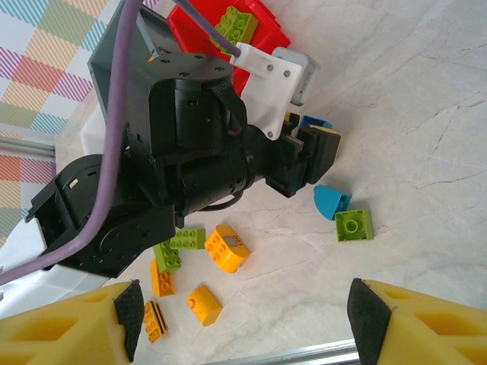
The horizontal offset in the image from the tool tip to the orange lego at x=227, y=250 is 19mm to the left.
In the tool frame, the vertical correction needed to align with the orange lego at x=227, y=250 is 178mm down.
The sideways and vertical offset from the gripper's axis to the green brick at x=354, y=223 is 116mm to the right and 102mm down.
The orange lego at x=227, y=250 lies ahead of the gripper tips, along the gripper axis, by 243mm.
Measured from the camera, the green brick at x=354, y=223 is 310mm away.
